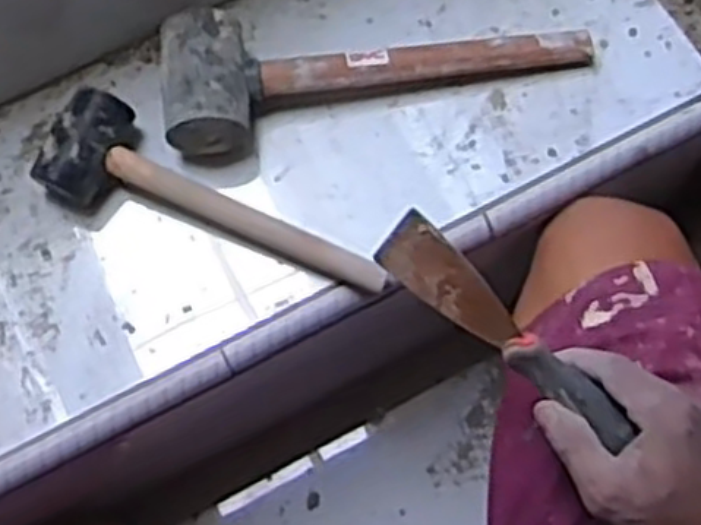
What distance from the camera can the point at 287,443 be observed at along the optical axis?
0.878 meters

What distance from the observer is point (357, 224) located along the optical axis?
0.678m

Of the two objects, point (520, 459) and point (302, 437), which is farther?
point (302, 437)

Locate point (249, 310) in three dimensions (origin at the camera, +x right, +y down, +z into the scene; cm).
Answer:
(-6.7, 3.1, 68.2)

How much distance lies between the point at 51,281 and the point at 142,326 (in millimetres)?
71

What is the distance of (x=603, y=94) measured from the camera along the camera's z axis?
0.713 m

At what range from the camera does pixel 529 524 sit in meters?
0.633

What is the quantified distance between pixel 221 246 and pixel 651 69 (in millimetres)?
330

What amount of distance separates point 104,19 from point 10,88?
0.085 metres

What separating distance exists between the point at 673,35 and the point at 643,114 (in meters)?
0.071

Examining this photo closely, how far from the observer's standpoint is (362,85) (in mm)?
693

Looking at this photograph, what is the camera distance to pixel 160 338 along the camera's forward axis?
673 mm

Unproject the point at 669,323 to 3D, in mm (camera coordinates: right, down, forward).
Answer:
(197, 37, 630)

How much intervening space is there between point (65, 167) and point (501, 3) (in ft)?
1.105

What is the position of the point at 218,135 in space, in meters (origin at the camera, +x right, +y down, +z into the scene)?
(-0.087, -0.086, 0.672)

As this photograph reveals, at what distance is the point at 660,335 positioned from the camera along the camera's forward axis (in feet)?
2.048

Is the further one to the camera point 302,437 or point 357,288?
point 302,437

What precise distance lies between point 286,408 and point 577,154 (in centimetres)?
33.9

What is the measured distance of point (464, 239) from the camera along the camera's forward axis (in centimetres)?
68.9

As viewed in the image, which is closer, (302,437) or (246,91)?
(246,91)

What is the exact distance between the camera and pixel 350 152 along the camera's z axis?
0.701 m
